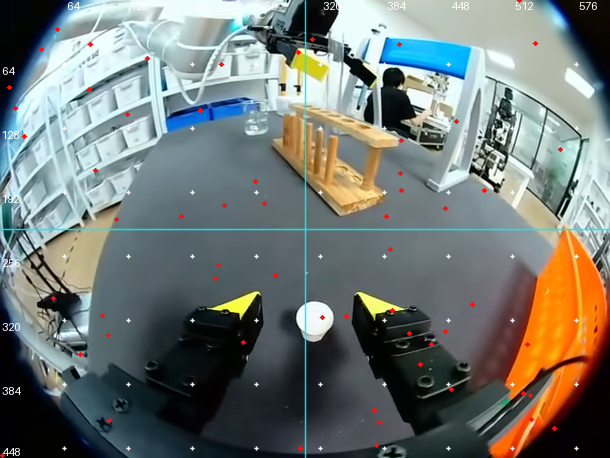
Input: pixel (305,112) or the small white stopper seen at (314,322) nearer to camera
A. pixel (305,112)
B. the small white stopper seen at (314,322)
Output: B
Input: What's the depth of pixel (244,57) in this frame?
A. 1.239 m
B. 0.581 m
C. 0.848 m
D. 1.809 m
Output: A
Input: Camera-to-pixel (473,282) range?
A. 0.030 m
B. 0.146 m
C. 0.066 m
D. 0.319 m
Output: B
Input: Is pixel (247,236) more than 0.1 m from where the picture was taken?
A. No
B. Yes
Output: B
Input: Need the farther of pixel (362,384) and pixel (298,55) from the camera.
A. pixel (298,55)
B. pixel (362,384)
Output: A
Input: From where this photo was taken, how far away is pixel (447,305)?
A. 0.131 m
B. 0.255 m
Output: A
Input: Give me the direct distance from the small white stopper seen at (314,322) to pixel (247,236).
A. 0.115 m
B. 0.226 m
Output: A
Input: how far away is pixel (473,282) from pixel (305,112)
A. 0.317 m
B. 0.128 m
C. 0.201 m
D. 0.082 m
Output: A
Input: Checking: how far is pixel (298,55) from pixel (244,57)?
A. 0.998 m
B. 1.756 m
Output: B
